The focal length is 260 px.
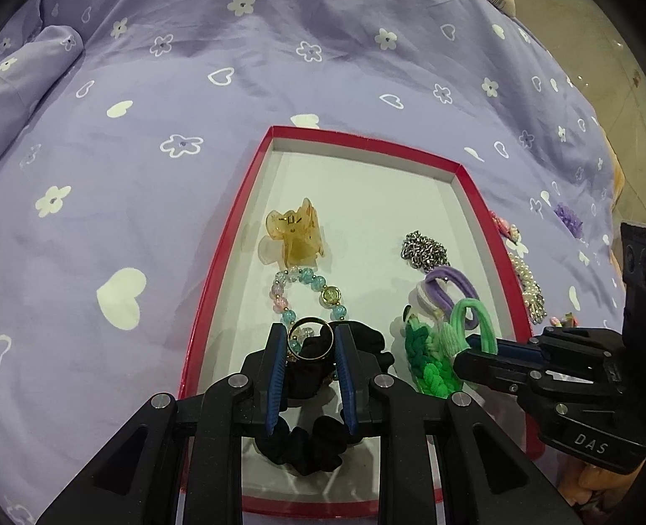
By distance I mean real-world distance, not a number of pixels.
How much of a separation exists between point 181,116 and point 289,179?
15.4 cm

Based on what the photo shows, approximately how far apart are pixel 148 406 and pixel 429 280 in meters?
0.166

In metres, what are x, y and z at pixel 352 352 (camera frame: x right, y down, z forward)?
(0.012, 0.035, 0.095)

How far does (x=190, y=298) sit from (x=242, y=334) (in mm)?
38

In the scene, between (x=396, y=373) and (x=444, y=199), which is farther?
(x=444, y=199)

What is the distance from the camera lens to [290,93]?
28.0cm

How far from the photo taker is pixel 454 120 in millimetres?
345

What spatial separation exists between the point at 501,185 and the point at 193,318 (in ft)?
1.293

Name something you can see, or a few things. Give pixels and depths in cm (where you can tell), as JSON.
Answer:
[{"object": "black scrunchie", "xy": [317, 452], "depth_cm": 9.4}, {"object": "bead bracelet", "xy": [309, 293]}, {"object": "red-rimmed tray", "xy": [215, 284], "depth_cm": 13.1}, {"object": "gold ring", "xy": [317, 322]}, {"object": "light green hair tie", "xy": [473, 314]}]

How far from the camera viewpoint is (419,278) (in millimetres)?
182

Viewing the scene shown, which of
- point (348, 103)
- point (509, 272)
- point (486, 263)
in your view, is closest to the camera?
point (509, 272)

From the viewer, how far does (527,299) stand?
19.0cm

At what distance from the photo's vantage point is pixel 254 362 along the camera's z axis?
89mm

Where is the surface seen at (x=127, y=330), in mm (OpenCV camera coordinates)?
(-111, 38, 113)

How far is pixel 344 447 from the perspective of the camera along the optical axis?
102 mm

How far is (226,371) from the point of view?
123mm

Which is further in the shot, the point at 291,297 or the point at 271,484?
the point at 291,297

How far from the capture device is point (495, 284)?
0.182 metres
